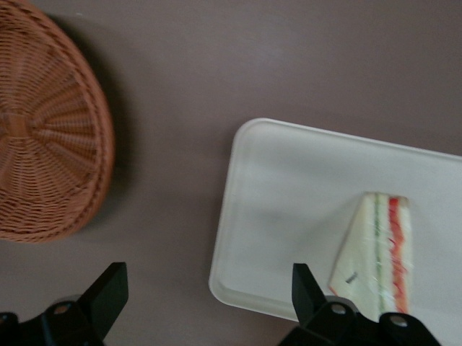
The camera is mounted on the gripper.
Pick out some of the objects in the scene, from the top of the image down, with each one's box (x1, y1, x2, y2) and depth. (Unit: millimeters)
1. brown wicker basket: [0, 0, 114, 242]; 356 mm
2. white plastic tray: [209, 119, 462, 346]; 345 mm
3. wrapped sandwich: [329, 192, 412, 321]; 296 mm

